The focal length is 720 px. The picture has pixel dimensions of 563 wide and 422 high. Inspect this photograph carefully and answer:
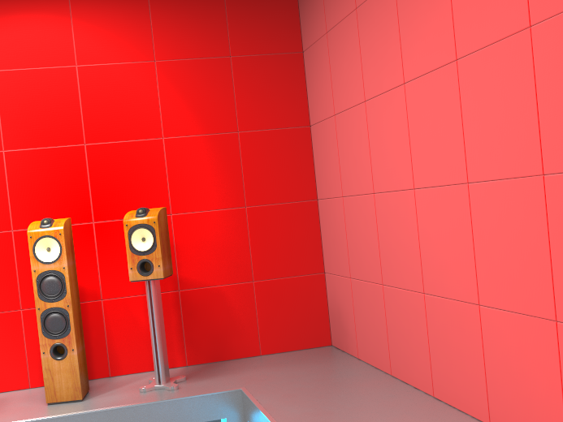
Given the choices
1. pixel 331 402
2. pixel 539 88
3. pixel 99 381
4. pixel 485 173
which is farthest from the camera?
pixel 99 381

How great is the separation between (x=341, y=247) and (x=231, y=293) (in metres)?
0.80

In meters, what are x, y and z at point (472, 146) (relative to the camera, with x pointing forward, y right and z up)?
(2.92, 0.75, 0.25)

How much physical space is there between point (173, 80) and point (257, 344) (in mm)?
1827

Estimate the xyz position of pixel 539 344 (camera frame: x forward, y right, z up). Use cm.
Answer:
(260, 91, -48)

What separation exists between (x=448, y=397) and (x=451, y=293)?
0.50 meters

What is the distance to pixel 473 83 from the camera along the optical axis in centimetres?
287

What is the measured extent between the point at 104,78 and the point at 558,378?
3245mm

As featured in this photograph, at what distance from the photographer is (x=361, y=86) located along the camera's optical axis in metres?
3.97

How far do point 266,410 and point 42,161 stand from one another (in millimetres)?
2152

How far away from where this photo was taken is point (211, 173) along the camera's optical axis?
4.73m

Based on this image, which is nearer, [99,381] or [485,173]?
[485,173]

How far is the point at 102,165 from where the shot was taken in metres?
4.55

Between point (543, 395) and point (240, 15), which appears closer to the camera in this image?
point (543, 395)

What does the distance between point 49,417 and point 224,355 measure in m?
1.34

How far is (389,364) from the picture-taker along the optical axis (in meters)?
3.97

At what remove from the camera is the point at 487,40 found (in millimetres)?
2747

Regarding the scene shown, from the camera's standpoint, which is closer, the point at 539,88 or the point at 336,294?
the point at 539,88

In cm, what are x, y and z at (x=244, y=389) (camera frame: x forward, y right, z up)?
(393, -21, -98)

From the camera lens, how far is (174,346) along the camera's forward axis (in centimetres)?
464

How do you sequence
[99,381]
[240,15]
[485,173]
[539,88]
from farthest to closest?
[240,15]
[99,381]
[485,173]
[539,88]

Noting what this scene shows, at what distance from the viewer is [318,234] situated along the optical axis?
4.91m

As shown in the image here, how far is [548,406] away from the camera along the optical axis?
8.49 feet
